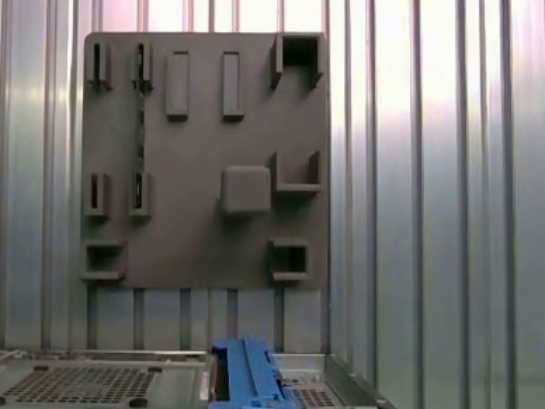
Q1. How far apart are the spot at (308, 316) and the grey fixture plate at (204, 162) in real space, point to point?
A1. 0.157 metres

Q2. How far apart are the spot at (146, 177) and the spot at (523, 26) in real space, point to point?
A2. 0.354 metres

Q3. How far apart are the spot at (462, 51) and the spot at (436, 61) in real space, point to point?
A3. 0.025 metres

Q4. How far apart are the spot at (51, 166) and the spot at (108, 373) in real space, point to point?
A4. 0.190 metres

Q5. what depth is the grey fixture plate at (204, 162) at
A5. 0.466 metres

